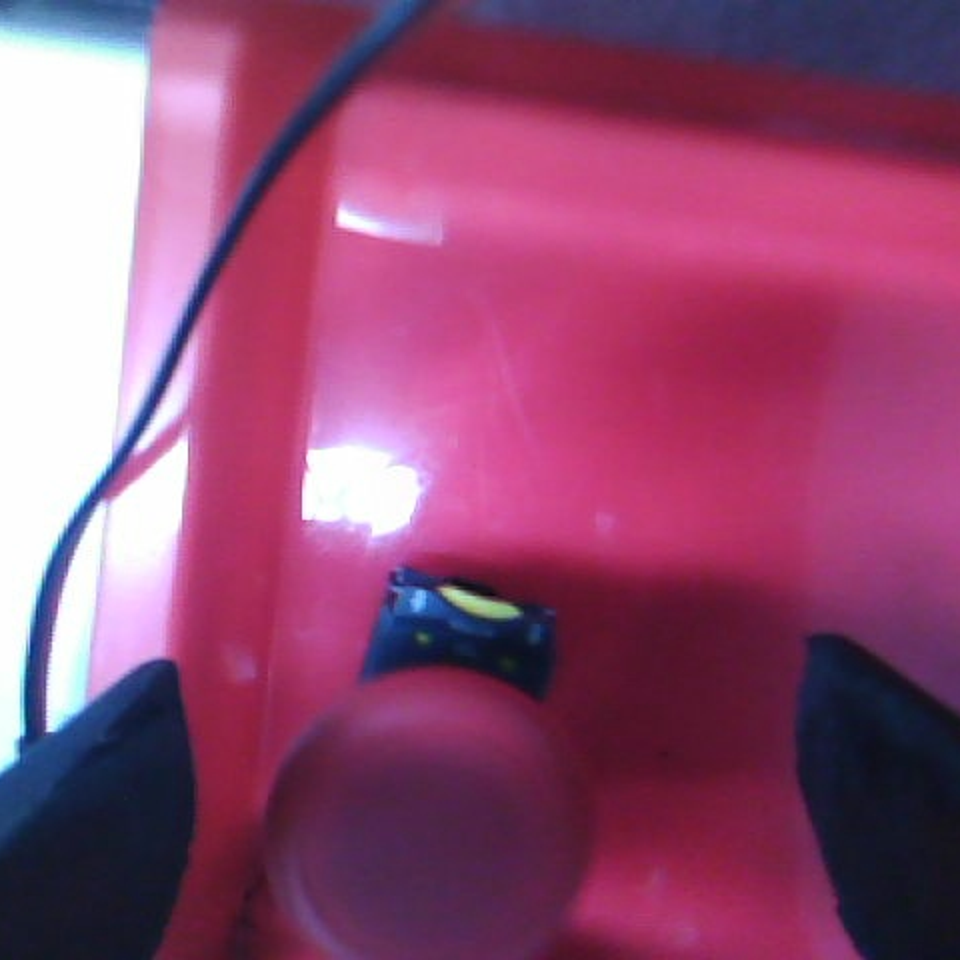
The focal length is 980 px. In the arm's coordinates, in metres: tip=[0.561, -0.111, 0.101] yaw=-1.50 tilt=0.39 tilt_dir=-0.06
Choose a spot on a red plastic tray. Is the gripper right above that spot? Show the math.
Red plastic tray: pixel (725, 361)
Where the gripper would land: (510, 727)
Offset right in the image ≈ 0.046 m
Offset up in the image ≈ 0.051 m
Image right, in the arm's axes = (cos(yaw), sin(yaw)) = (cos(-1.50), sin(-1.50)) = (0.071, -0.997)
Image up, in the arm's axes = (-sin(yaw), cos(yaw)) = (0.997, 0.071)
Move = offset right * image right + offset up * image up = 0.046 * (0.071, -0.997) + 0.051 * (0.997, 0.071) = (0.054, -0.042) m
New position = tip + move = (0.561, -0.111) + (0.054, -0.042) = (0.615, -0.153) m
Distance to move = sqrt(0.054^2 + (-0.042)^2) = 0.068 m
Lined up (within 0.02 m)? 0.068 >= 0.02, so no
